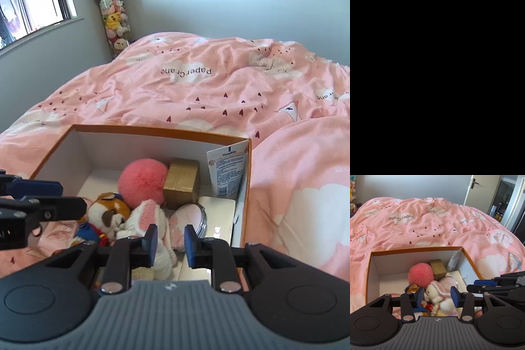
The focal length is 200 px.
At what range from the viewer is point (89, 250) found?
0.078m

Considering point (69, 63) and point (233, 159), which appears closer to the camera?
point (233, 159)

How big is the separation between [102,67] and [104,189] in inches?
26.08

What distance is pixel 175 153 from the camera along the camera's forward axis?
1.011 ft

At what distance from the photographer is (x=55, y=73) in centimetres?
139.6

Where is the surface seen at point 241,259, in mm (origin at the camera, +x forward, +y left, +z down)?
(84, -31, 39)

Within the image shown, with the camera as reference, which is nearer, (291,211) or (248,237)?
(291,211)

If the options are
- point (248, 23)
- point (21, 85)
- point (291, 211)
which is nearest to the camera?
point (291, 211)

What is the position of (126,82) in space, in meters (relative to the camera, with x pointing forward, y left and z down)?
(0.630, 0.166, -0.321)

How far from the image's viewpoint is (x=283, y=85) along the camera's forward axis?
1.785 feet

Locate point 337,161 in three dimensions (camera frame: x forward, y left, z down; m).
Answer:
(0.254, -0.270, -0.024)

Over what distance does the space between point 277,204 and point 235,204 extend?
0.064m

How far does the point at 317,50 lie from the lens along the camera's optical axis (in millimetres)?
1281

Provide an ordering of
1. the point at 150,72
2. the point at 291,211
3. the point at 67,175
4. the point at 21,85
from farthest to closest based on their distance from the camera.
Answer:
the point at 21,85 → the point at 150,72 → the point at 67,175 → the point at 291,211

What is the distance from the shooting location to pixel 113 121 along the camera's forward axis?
1.519 feet

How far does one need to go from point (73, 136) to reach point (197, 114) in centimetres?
25.2

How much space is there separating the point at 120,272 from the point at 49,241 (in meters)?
0.276

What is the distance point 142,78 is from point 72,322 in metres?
0.694

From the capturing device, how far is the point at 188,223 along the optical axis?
266 millimetres

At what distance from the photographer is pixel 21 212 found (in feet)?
0.285

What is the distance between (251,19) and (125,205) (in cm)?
203.2

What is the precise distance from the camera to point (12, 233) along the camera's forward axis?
7.7cm

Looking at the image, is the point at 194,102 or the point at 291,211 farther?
the point at 194,102
